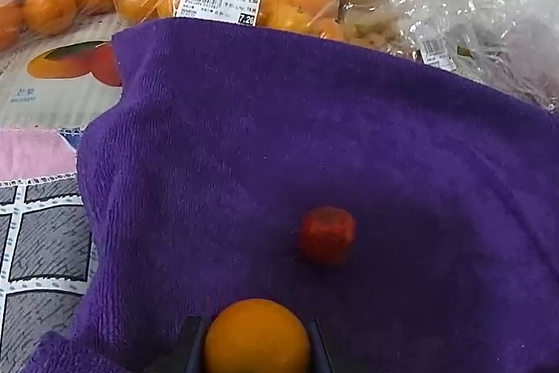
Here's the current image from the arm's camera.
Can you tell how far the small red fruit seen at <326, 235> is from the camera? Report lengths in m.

0.145

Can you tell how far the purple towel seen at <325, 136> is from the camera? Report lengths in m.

0.201

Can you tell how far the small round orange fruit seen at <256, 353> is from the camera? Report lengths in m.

0.098

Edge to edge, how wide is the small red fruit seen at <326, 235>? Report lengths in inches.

0.9

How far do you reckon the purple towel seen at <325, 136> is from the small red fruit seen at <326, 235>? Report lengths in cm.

7.8

